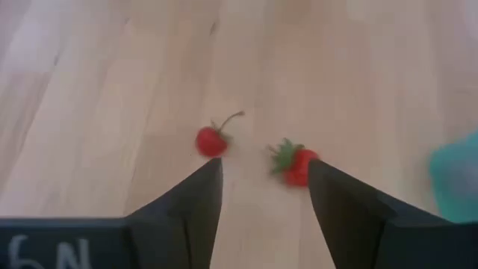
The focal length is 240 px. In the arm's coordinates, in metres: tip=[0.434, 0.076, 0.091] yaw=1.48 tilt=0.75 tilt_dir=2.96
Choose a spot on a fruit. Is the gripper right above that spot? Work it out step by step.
Fruit: pixel (213, 140)
Where the gripper would land: (241, 201)
Offset right in the picture ≈ -0.025 m
Offset up in the picture ≈ 0.045 m
Picture right, in the arm's axes = (cos(yaw), sin(yaw)) = (cos(1.48), sin(1.48)) = (0.091, 0.996)
Picture up, in the arm's axes = (-sin(yaw), cos(yaw)) = (-0.996, 0.091)
Move = offset right * picture right + offset up * picture up = -0.025 * (0.091, 0.996) + 0.045 * (-0.996, 0.091) = (-0.047, -0.021) m
Target = tip + move = (0.434, 0.076) + (-0.047, -0.021) = (0.387, 0.055) m
Length of the move = sqrt((-0.047)^2 + (-0.021)^2) = 0.051 m
Lined up (within 0.02 m)? 0.051 >= 0.02, so no
